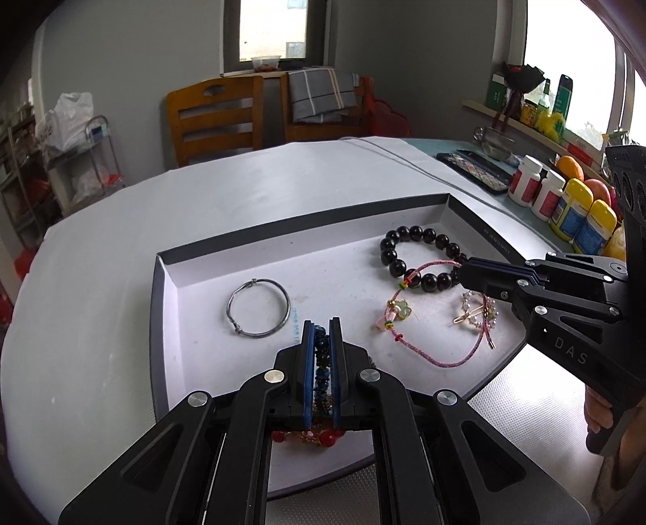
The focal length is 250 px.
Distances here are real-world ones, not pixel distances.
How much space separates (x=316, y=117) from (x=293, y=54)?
425mm

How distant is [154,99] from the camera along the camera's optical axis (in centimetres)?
67.7

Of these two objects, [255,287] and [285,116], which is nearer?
[255,287]

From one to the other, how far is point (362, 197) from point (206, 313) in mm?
225

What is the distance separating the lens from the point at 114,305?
0.166 m

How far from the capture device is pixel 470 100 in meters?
0.697

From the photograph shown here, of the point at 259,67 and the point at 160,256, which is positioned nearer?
the point at 160,256

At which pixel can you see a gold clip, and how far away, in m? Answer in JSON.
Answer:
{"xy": [478, 311], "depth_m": 0.181}

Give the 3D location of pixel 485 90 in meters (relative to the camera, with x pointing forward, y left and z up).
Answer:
(0.619, -0.624, 0.682)

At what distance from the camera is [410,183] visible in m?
0.342

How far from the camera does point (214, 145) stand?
0.889 m

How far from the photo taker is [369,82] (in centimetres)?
86.0

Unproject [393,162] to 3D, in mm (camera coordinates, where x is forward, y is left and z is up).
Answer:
(398, -123, 184)

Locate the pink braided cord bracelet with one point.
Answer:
(440,322)

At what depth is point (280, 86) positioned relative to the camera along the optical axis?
0.812 metres

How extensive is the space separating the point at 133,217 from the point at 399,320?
34.2cm

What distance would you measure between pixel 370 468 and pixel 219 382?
10.5 cm

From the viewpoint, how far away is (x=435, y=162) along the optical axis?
0.424 meters

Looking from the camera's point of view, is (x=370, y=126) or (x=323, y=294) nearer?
(x=323, y=294)
